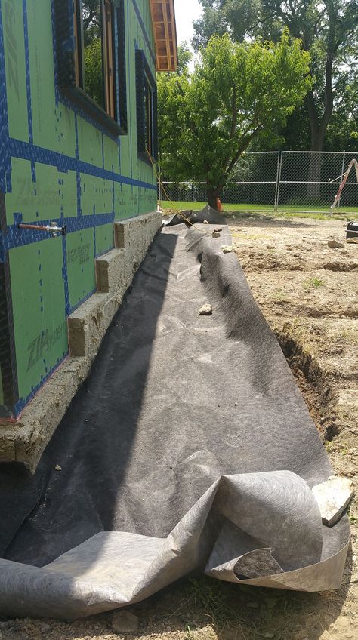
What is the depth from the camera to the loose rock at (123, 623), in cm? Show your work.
Opposite edges: (111, 622), (139, 622)
Physical size parallel to the image plane ≈ 9.2 cm
Apparent size = 139 − 111 = 28 px
Focal length ≈ 490 px
Distance = focal length × physical size ÷ apparent size = 490 × 9.2 ÷ 28 = 161.0 cm
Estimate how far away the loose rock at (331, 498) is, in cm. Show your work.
Opposite edges: (331, 476), (331, 526)
Physical size parallel to the image plane ≈ 21.6 cm
Apparent size = 526 − 476 = 50 px
Distance = focal length × physical size ÷ apparent size = 490 × 21.6 ÷ 50 = 211.7 cm
